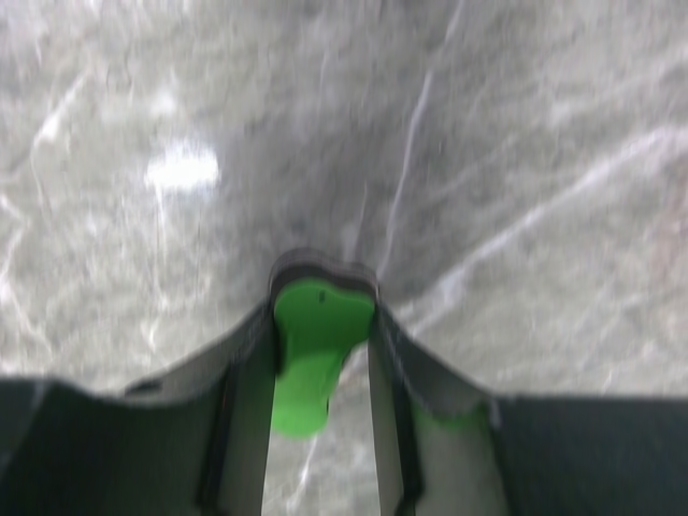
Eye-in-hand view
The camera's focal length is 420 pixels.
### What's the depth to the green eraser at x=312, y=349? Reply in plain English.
Looking through the camera, the green eraser at x=312, y=349 is about 5.5 inches away.

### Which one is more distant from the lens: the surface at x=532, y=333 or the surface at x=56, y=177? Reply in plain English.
Between the surface at x=532, y=333 and the surface at x=56, y=177, the more distant from the lens is the surface at x=532, y=333.

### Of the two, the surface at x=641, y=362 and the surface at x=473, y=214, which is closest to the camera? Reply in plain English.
Of the surface at x=641, y=362 and the surface at x=473, y=214, nearest the camera position is the surface at x=473, y=214.

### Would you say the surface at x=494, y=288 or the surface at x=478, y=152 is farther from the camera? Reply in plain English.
Ranking the surface at x=494, y=288 and the surface at x=478, y=152 by depth, the farther comes out as the surface at x=494, y=288.

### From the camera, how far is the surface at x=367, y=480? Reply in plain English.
The camera is separated from the surface at x=367, y=480 by 8.9 inches.

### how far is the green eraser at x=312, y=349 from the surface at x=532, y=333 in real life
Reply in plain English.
The direct distance between the surface at x=532, y=333 and the green eraser at x=312, y=349 works out to 3.8 inches.

